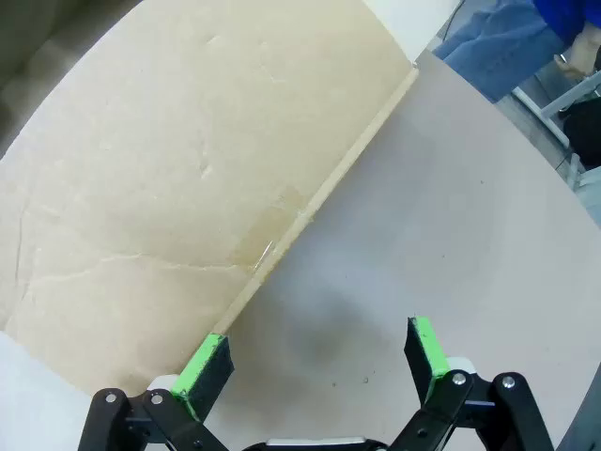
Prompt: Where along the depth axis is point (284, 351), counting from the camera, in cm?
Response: 24.9 centimetres

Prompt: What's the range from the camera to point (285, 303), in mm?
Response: 255 millimetres

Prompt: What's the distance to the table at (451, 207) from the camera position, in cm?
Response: 28.5 centimetres

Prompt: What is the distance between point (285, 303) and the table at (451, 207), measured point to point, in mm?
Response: 169 millimetres

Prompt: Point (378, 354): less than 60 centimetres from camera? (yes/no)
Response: Yes

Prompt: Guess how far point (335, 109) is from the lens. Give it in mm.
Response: 155 millimetres

